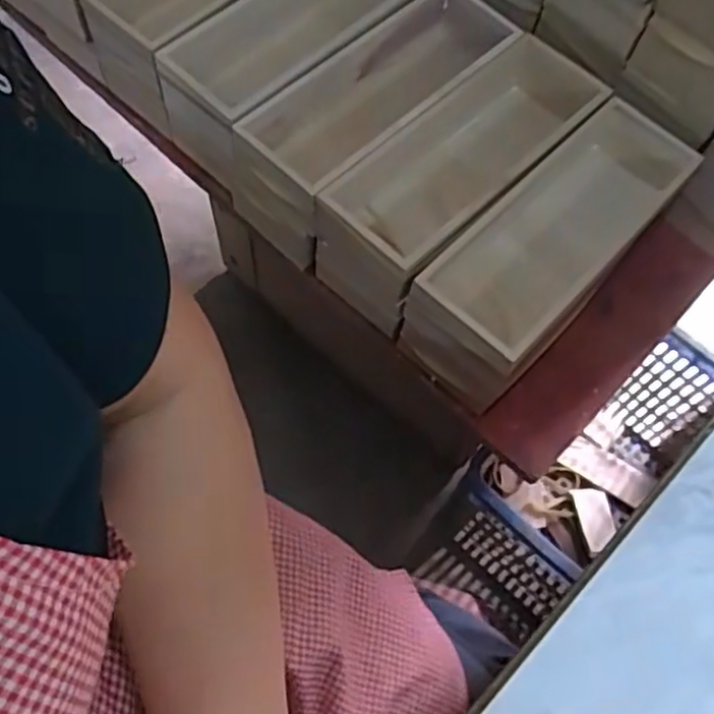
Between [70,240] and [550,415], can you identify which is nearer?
[70,240]

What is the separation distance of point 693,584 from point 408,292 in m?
0.313

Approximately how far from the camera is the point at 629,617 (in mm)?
366

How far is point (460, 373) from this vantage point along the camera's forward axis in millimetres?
617

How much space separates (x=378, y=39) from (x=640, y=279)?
353mm

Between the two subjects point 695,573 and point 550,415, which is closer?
point 695,573

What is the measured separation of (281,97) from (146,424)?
44.3cm

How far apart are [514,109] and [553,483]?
1.925ft

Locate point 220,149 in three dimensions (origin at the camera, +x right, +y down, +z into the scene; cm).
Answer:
(-12.8, -19.4, 67.4)

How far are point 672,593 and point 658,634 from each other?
0.023 m

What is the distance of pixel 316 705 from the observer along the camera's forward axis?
1.351ft

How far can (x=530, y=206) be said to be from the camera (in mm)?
685

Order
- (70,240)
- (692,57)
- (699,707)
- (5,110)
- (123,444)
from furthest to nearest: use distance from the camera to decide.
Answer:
(692,57), (699,707), (123,444), (70,240), (5,110)

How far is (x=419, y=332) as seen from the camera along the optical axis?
0.621m

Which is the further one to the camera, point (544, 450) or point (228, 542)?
point (544, 450)

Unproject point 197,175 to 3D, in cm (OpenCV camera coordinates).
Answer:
(-16.8, -19.1, 76.2)

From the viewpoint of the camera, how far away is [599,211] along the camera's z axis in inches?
25.96

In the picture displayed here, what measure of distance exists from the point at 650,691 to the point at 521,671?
62 millimetres

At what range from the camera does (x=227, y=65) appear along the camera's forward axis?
70.5cm

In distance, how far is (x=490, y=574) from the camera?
101.5cm

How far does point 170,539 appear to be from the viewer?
0.952 feet

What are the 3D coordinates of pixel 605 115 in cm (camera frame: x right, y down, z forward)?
(23.2, -22.6, 67.5)

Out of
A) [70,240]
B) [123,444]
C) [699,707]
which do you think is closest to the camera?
[70,240]
